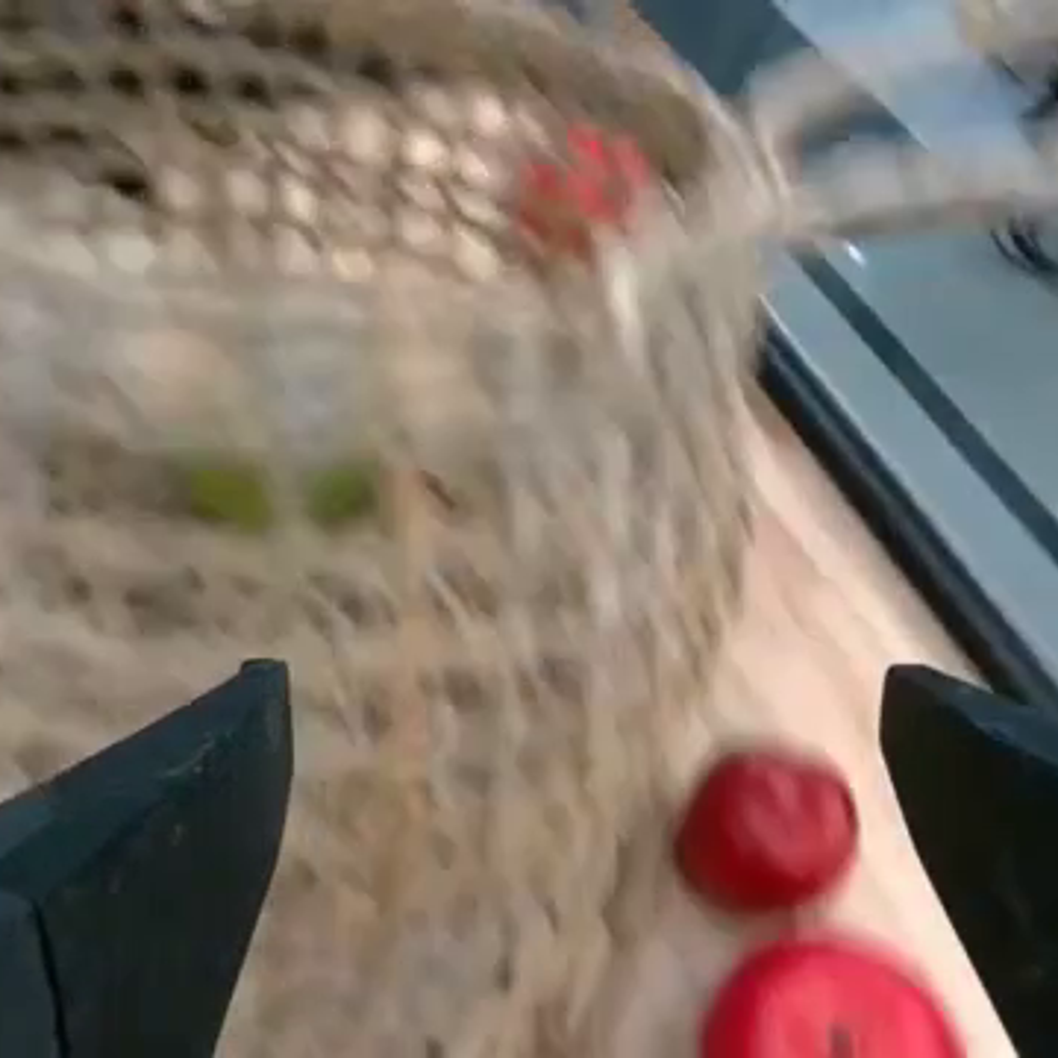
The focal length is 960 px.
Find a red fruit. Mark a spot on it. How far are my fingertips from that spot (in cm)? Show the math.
Where the fingertips would meet: at (605, 698), depth: about 10.9 cm
Red fruit: at (818, 1000), depth: about 27.2 cm
Ahead = object depth - fingertip depth = 27.2 - 10.9 = 16.3 cm
Right of the fingertips: about 7.8 cm
Down from the fingertips: about 11.5 cm
Distance = sqrt(ahead^2 + right^2 + down^2) = sqrt(16.3^2 + 7.8^2 + 11.5^2) = 21.4 cm
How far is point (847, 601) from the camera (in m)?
0.438
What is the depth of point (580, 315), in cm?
18.2
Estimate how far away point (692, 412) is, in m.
0.214
